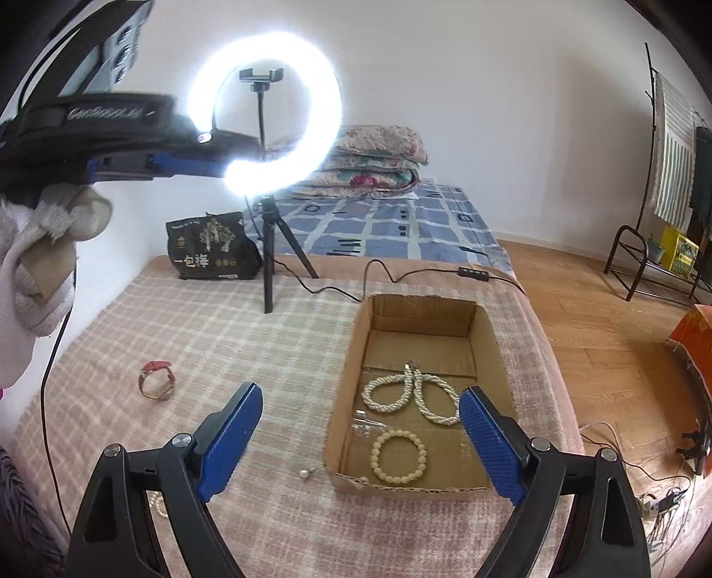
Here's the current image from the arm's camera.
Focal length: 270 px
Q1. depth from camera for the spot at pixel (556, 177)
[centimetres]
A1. About 122.0 cm from the camera.

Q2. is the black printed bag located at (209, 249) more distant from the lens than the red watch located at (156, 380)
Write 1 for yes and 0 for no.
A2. 1

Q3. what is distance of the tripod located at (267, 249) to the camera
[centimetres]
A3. Looks like 45.5 cm.

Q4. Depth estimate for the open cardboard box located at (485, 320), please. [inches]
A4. Close to 13.6 in.

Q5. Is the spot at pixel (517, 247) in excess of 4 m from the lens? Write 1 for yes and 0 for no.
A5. 0

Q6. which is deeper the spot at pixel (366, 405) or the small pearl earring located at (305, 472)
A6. The farther one is the spot at pixel (366, 405).

